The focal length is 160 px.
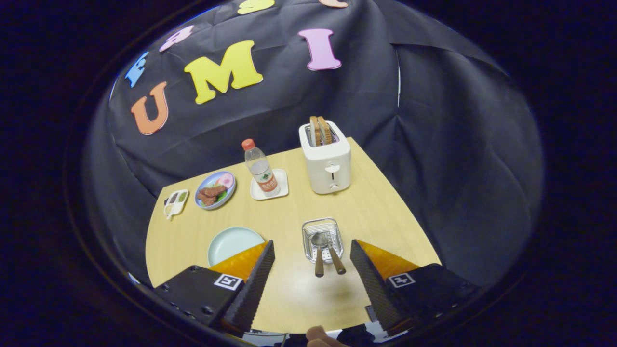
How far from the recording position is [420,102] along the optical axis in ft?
1.69

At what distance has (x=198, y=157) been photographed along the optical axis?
0.69 meters

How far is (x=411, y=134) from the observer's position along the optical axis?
26.69 inches

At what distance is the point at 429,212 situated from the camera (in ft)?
2.32

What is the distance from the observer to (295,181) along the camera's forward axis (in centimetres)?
54.1

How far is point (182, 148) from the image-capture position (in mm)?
620

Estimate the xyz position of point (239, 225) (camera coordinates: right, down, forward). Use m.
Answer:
(-0.230, 0.174, 0.424)

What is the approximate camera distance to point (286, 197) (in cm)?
49.2

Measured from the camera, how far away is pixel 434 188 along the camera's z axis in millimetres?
639

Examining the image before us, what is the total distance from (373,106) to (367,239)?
74.7 centimetres

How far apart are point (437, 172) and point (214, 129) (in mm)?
1144

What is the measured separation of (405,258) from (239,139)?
87.1 centimetres

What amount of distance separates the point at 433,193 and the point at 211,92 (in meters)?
1.27

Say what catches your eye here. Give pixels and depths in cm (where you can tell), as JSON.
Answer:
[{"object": "fork", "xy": [336, 259]}, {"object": "toaster", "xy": [325, 156], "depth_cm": 37.1}, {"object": "white coaster", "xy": [281, 185], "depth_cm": 52.8}, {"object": "pale plate", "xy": [233, 243], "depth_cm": 36.6}, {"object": "small sauce dish", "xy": [175, 202]}, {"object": "table", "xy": [376, 212], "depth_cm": 40.2}]

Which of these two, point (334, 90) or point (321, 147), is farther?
point (334, 90)

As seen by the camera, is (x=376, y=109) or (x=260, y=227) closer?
(x=260, y=227)

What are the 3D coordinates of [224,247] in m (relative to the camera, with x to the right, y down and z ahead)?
(-0.259, 0.237, 0.352)
